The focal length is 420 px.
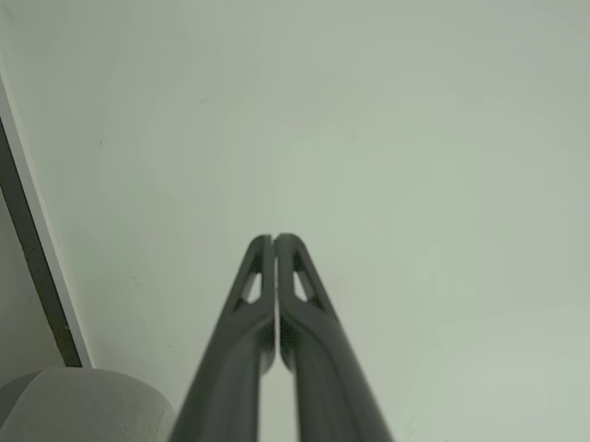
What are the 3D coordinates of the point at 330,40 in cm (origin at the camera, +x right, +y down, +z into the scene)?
(5.1, -26.2, 60.5)

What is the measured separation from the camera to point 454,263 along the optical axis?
81.6 cm

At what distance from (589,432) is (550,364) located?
1.010 ft

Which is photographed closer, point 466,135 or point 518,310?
point 466,135

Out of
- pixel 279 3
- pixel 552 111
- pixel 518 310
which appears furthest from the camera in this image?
pixel 518 310

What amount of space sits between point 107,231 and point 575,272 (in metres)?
0.90

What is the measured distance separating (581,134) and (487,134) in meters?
0.15

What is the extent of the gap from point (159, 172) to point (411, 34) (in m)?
0.45

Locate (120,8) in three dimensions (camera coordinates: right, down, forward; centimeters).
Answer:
(-24.8, -30.4, 56.9)

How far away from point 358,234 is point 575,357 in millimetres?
601

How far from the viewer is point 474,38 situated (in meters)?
0.61

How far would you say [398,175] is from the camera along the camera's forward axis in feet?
2.36

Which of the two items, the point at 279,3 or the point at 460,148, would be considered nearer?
the point at 279,3

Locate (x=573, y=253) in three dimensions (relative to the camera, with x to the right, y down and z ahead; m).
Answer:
(0.521, 0.062, 0.812)

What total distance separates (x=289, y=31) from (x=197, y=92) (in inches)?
6.48

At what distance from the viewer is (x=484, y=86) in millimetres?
651

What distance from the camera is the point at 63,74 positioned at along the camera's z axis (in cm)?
61.2

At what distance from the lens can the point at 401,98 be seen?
2.147ft

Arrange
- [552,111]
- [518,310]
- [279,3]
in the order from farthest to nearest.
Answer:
1. [518,310]
2. [552,111]
3. [279,3]

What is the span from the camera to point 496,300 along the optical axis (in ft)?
2.83

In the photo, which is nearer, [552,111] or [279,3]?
[279,3]

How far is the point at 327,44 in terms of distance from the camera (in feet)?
2.00

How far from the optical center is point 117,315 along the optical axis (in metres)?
0.86
